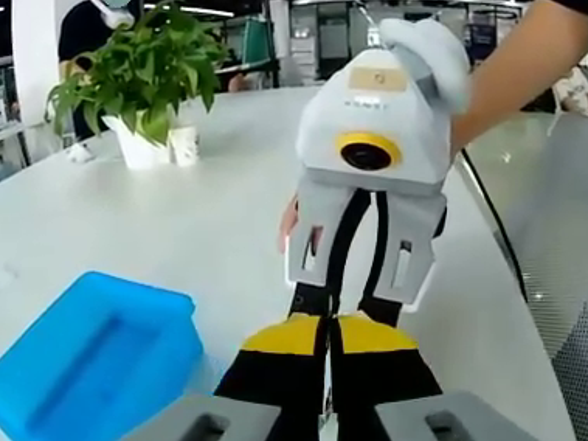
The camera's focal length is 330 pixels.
Depth of the potted plant seen at (141, 75) from the viewer, in millimetres? Reply in plain English. Answer: The distance between the lens and the potted plant seen at (141, 75) is 477 mm.
Depth of the spot at pixel (53, 81) from the viewer, in millimetres? Reply in plain English. Answer: The distance between the lens and the spot at pixel (53, 81) is 2159 mm.
Depth of the white tabletop seen at (213, 205) from the viewer, in millimetres? Reply in plain English. Answer: The distance between the lens and the white tabletop seen at (213, 205) is 477 mm.
Depth of the spot at pixel (416, 168) from the viewer, in millimetres? Reply in plain English. Answer: The distance between the lens and the spot at pixel (416, 168) is 149 mm.
Depth of the spot at pixel (442, 309) from the viewer, in millimetres? Reply in plain English. Answer: The distance between the lens and the spot at pixel (442, 309) is 253 mm.
Depth of the spot at pixel (536, 42) from the viewer, in millimetres? Reply in plain English. Answer: The distance between the lens and the spot at pixel (536, 42) is 192 mm.
Compute the depth of the spot at pixel (235, 109) in camera coordinates. Report lengths in millimetres. Reply in plain English. Answer: The distance from the camera to the spot at pixel (235, 109) is 1230 mm.
